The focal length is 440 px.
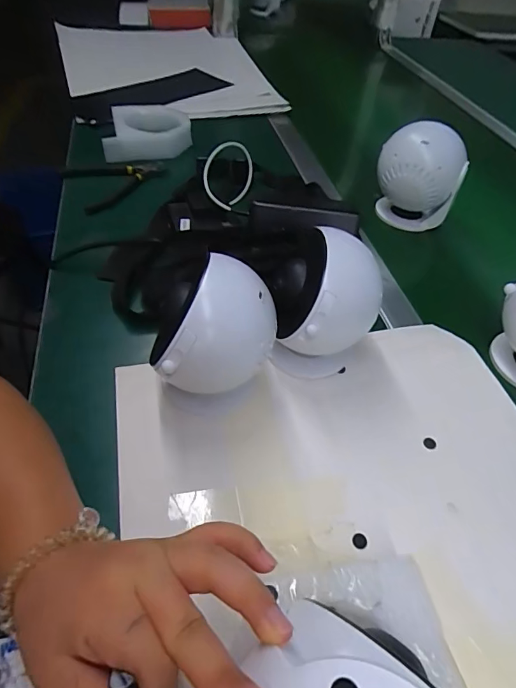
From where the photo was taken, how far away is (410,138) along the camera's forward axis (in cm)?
54.2

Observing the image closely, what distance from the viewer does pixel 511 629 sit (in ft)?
0.925

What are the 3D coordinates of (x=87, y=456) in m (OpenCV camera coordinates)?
(-0.139, 0.092, 0.357)

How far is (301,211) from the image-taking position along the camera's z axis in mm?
497

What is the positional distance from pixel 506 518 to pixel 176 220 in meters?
0.430

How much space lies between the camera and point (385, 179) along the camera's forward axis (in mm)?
567

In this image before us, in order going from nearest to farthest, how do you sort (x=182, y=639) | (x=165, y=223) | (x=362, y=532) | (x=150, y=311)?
(x=182, y=639) → (x=362, y=532) → (x=150, y=311) → (x=165, y=223)

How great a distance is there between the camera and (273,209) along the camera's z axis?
1.640 ft

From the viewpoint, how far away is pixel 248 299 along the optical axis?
0.320 meters

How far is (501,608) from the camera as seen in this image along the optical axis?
28.9 cm

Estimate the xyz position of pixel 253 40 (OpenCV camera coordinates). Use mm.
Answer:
(-15, -938, 1352)

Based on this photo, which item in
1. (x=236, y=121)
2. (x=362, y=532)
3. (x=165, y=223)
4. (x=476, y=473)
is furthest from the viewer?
(x=236, y=121)

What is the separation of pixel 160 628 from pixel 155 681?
0.058ft

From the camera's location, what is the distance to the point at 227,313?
32.0 centimetres

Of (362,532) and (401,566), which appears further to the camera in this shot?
(362,532)

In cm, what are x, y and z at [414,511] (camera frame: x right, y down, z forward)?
(11.7, 12.5, 32.6)

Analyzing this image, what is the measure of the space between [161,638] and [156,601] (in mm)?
13

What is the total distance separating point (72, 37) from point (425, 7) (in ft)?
4.193

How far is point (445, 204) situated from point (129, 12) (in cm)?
137.3

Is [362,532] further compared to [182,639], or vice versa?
[362,532]

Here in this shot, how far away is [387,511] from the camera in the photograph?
1.068 ft

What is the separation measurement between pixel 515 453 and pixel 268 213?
341 millimetres

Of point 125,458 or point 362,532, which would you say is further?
point 125,458
